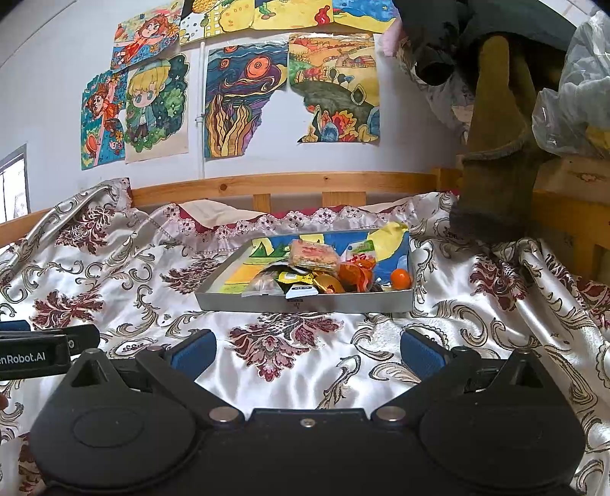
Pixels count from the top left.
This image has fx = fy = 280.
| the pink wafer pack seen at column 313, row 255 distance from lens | 0.45 m |
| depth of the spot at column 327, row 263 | 0.44 m |
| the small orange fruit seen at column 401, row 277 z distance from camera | 0.41 m |
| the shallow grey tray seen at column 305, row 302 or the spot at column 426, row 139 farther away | The spot at column 426, row 139 |
